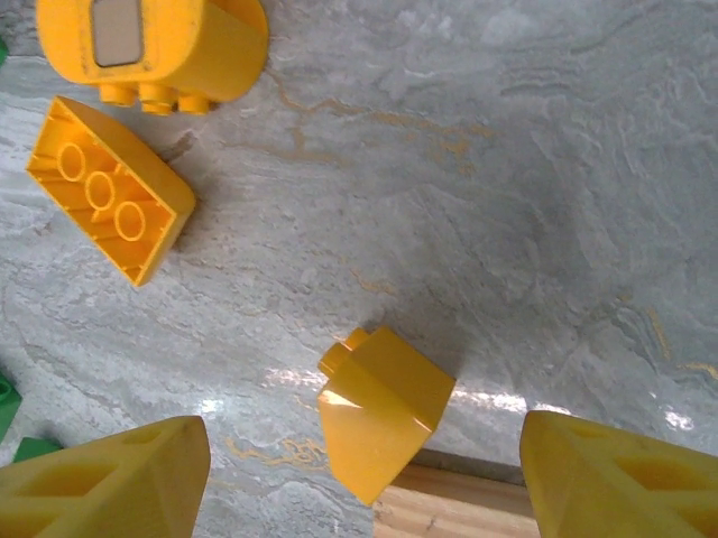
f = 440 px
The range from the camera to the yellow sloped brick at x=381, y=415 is 10.8 centimetres.
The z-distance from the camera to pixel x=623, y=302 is 11.5 centimetres.
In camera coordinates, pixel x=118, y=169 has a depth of 14.5 centimetres.
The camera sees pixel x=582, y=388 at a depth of 12.2 centimetres.
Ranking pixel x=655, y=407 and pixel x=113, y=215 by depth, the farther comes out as pixel x=113, y=215.
